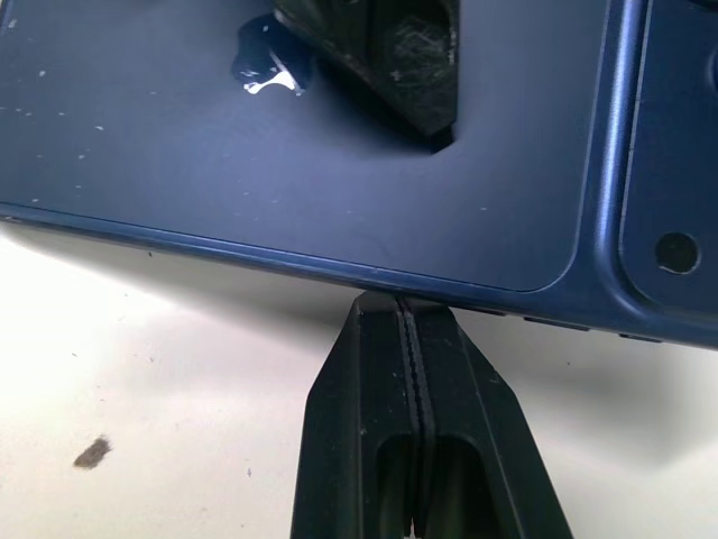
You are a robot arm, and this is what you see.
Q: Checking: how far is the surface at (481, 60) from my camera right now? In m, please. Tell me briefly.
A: It's roughly 0.087 m from the lens.
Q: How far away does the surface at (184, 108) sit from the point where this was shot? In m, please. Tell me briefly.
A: Roughly 0.093 m.
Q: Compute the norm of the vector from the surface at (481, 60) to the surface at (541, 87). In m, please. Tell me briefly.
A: I'd say 0.013 m.
